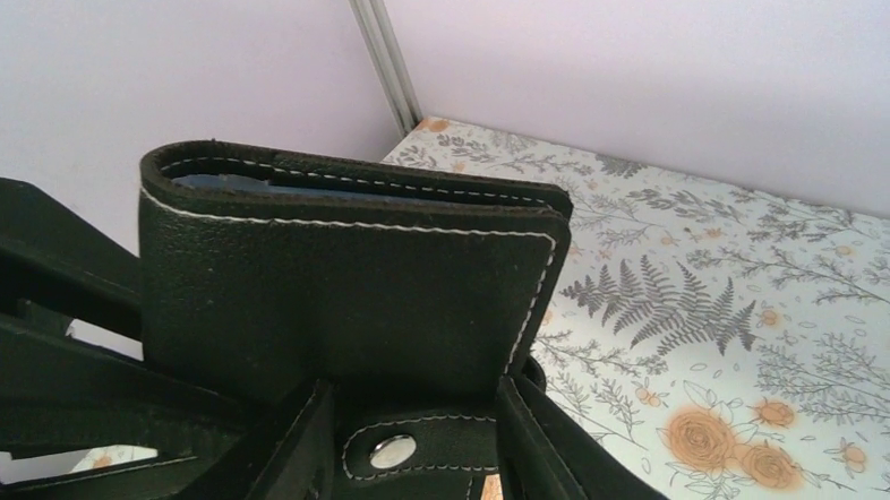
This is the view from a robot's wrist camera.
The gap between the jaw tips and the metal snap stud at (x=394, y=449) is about 0.011 meters.
